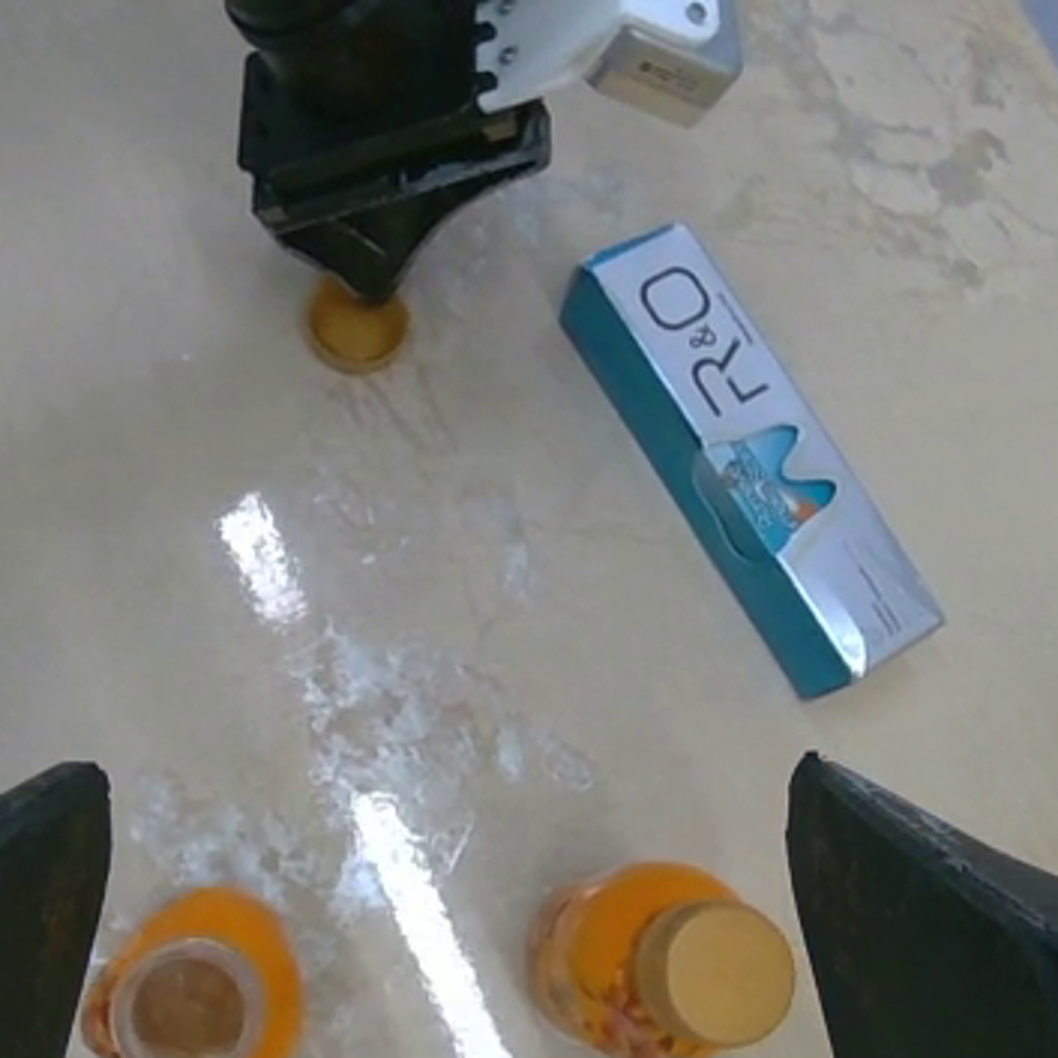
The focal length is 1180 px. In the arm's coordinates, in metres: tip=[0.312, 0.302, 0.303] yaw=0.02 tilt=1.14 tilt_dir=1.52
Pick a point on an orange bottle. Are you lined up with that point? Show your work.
Orange bottle: pixel (196, 1005)
Spot straight below the gripper: (314, 894)
Gap right in the picture ≈ -0.036 m
Gap up in the picture ≈ -0.034 m
Picture right, in the arm's axes = (cos(yaw), sin(yaw)) = (cos(0.02), sin(0.02)) = (1.000, 0.020)
Picture up, in the arm's axes = (-sin(yaw), cos(yaw)) = (-0.020, 1.000)
Move = gap right × picture right + gap up × picture up = -0.036 × (1.000, 0.020) + (-0.034) × (-0.020, 1.000) = (-0.035, -0.035) m
Goal = tip + move = (0.312, 0.302) + (-0.035, -0.035) = (0.277, 0.267) m
Length of the move = √((-0.035)² + (-0.035)²) = 0.049 m
Lined up (within 0.02 m)? 0.049 ≥ 0.02, so no
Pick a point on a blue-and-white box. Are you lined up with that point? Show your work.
Blue-and-white box: pixel (747, 460)
Spot straight below the gripper: (314, 894)
Gap right in the picture ≈ 0.154 m
Gap up in the picture ≈ 0.160 m
Picture right, in the arm's axes = (cos(yaw), sin(yaw)) = (cos(0.02), sin(0.02)) = (1.000, 0.020)
Picture up, in the arm's axes = (-sin(yaw), cos(yaw)) = (-0.020, 1.000)
Move = gap right × picture right + gap up × picture up = 0.154 × (1.000, 0.020) + 0.160 × (-0.020, 1.000) = (0.151, 0.163) m
Goal = tip + move = (0.312, 0.302) + (0.151, 0.163) = (0.463, 0.465) m
Length of the move = √(0.151² + 0.163²) = 0.222 m
Lined up (within 0.02 m)? 0.222 ≥ 0.02, so no
